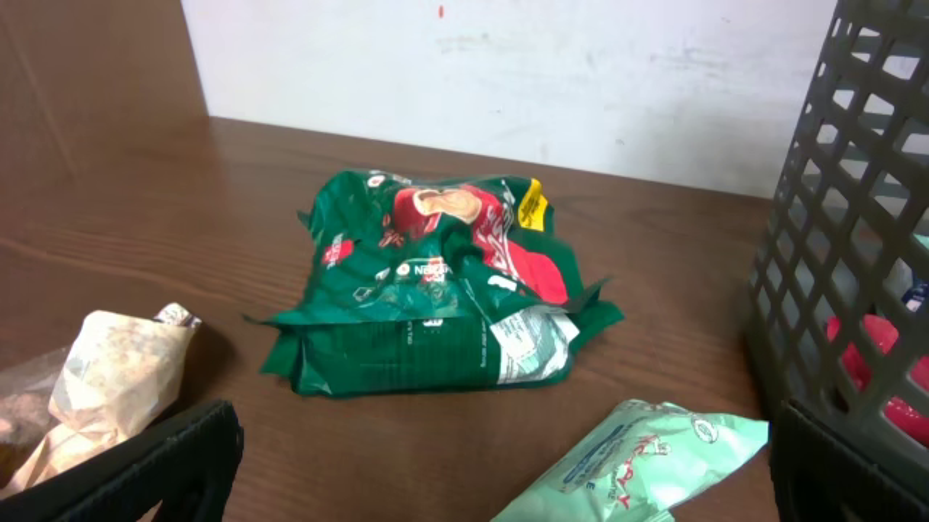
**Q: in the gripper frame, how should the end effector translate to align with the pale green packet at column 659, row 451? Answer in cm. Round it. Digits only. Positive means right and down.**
[9, 10]

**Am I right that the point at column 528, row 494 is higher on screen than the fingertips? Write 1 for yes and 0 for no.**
0

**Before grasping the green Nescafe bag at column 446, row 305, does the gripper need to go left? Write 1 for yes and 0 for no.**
1

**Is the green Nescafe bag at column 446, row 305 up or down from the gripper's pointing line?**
down

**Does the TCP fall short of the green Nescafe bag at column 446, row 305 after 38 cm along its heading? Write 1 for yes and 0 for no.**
0

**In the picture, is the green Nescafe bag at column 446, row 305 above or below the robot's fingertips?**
above

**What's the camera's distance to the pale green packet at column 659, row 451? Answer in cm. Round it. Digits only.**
21

